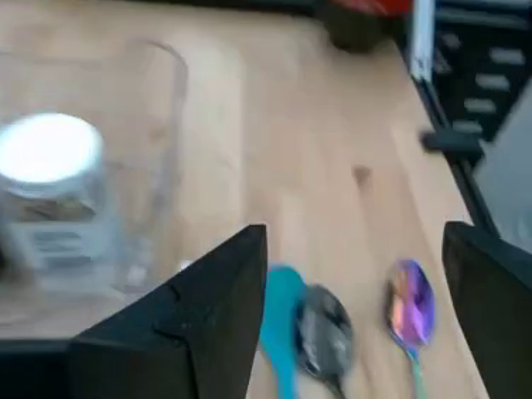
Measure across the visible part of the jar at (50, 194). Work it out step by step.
Physical span ≈ 8.2 cm
Opposite edges: (34, 114), (66, 268)
Span in pixels = sqrt((66 - 34)^2 + (268 - 114)^2) = 157 px
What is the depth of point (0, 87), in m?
0.40
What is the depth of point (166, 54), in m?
0.47
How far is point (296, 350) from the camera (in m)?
0.28
